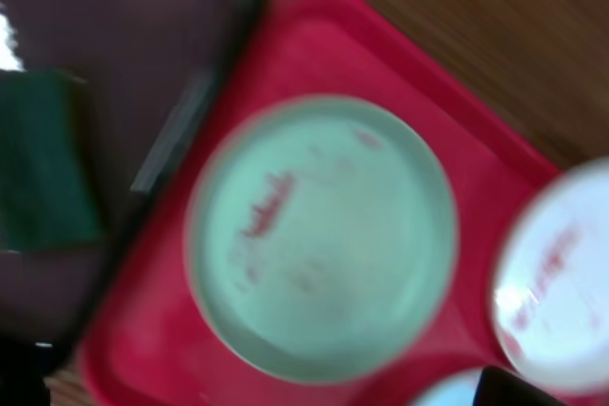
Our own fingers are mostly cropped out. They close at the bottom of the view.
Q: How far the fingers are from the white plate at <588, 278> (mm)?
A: 364 millimetres
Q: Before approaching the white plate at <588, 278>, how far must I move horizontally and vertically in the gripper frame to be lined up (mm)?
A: right 265 millimetres / down 108 millimetres
